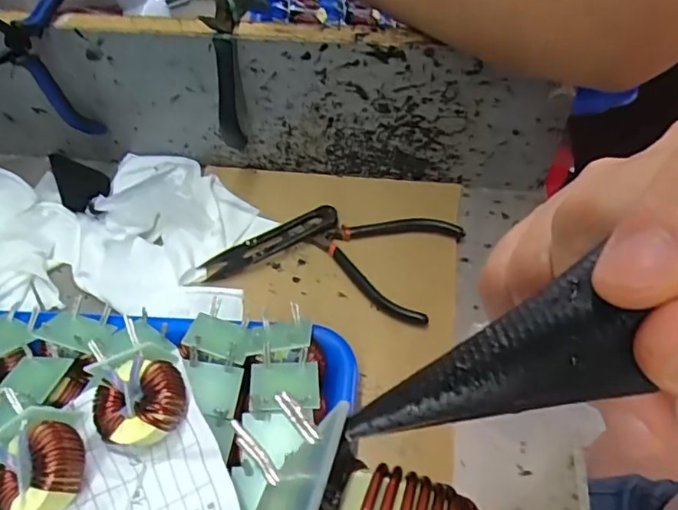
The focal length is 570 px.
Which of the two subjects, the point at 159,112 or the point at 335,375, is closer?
the point at 335,375

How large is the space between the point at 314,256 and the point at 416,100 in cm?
12.9

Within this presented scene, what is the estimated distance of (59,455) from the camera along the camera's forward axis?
243 millimetres

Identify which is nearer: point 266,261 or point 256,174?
point 266,261

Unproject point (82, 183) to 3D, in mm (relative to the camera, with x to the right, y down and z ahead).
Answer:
(-196, -55, 434)

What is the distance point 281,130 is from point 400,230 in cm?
11.7

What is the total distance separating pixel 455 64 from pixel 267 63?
124 millimetres

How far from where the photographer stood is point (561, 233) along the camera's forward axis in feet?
0.378

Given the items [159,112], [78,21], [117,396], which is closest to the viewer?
[117,396]

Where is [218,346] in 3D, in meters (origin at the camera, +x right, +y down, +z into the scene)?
(-0.066, 0.050, 0.312)

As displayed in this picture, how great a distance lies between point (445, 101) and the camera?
389mm

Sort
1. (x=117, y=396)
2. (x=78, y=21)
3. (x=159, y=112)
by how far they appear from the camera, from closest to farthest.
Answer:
(x=117, y=396) < (x=78, y=21) < (x=159, y=112)

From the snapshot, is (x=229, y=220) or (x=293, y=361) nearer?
(x=293, y=361)

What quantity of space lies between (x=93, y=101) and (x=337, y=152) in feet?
0.614

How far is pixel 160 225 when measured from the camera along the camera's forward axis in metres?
0.416

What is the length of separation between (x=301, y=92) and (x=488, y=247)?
17.2cm

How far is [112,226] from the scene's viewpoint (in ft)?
1.361

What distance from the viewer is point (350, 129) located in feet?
1.375

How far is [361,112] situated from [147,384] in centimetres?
23.8

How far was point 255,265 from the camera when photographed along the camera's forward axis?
0.397 m

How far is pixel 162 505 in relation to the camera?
25.1cm

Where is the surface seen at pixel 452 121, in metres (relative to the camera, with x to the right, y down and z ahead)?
(0.079, -0.093, 0.400)

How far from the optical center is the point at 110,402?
26.4 cm
